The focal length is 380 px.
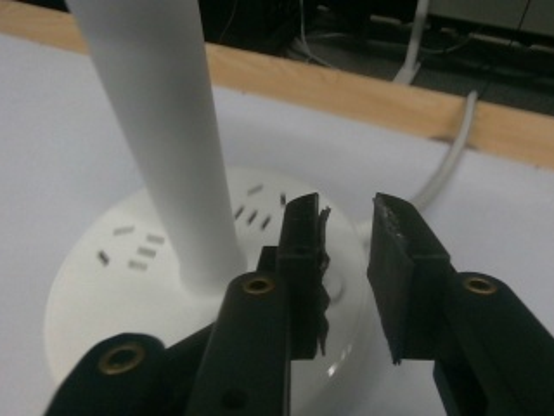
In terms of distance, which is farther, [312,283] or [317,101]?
[317,101]

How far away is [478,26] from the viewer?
65.67 inches

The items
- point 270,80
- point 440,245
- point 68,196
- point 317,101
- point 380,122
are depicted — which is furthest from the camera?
point 270,80

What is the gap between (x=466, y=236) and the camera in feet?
0.601

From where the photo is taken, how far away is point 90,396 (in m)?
0.052

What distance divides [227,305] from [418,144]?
20.5 cm

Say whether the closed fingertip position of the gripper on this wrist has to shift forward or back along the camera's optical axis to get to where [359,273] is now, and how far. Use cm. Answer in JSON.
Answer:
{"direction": "forward", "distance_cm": 2.7}

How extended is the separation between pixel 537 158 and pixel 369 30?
1910mm

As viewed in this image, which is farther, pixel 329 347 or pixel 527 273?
pixel 527 273

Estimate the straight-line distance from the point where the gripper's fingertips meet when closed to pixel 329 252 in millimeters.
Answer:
34

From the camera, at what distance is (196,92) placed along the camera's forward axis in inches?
3.38

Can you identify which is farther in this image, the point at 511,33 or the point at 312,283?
the point at 511,33

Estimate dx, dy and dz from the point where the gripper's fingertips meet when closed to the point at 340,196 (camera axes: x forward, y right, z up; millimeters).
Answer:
(96, 17, 13)

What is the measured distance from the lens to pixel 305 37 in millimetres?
1897

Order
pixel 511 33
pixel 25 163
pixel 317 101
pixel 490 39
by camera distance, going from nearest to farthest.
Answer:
pixel 25 163 → pixel 317 101 → pixel 511 33 → pixel 490 39

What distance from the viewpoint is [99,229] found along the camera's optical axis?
0.157 m

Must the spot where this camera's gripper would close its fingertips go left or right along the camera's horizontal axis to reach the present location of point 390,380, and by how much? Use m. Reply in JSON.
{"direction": "right", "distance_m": 0.024}

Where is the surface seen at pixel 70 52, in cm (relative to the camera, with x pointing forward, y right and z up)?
(33.1, -17.4, 13.1)

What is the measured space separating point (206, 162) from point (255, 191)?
71mm

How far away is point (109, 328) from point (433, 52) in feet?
6.506

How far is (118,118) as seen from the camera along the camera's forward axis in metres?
0.089

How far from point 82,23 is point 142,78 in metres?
0.014

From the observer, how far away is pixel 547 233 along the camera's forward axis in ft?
0.600

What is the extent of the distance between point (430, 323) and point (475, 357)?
1.9 centimetres

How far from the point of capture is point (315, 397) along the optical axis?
4.46 inches

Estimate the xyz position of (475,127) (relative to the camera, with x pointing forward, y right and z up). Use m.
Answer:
(0.279, 0.154, 0.062)

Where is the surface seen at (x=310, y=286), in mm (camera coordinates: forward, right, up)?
(76, 7, -16)
